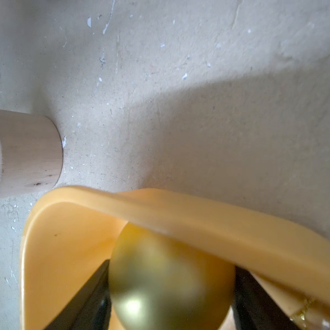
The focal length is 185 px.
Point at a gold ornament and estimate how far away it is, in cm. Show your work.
Pixel: (170, 274)
Edges: (108, 269), (227, 313)
Apparent size = sqrt((227 - 108)^2 + (313 - 269)^2) = 127 px
Real size ≈ 5.0 cm
Distance = focal length * real size / apparent size = 185 * 5.0 / 127 = 7.3 cm
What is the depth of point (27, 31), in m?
0.21
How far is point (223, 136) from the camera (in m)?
0.11
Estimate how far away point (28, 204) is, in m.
0.23
